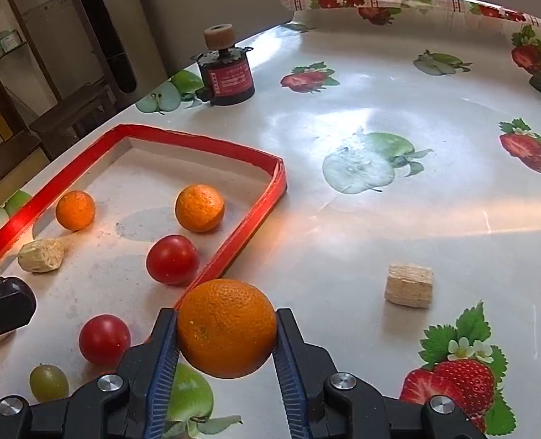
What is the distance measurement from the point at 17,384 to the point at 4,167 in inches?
66.26

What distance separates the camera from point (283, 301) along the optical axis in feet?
0.66

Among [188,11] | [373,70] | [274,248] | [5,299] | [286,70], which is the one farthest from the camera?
[188,11]

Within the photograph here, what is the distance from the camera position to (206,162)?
0.29 meters

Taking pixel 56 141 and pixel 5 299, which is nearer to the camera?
pixel 5 299

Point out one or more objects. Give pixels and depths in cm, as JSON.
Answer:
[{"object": "red label", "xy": [227, 75], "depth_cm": 35.3}, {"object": "fruit-print tablecloth", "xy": [325, 255], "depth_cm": 21.9}]

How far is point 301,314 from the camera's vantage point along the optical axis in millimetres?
193

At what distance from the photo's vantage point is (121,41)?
1557 mm

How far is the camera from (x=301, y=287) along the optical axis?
206 millimetres

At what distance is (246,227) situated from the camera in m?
0.21

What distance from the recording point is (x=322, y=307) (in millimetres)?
195

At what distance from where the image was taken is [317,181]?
268mm

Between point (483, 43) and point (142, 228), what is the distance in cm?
54.5

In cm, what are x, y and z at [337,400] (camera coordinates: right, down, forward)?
(1.8, 4.4, 7.5)

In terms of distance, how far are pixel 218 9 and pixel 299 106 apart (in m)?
1.53

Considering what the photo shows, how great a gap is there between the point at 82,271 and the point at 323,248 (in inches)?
7.17

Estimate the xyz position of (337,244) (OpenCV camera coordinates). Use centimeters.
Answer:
(4.5, 1.7, 22.4)

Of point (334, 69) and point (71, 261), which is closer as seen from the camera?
point (71, 261)
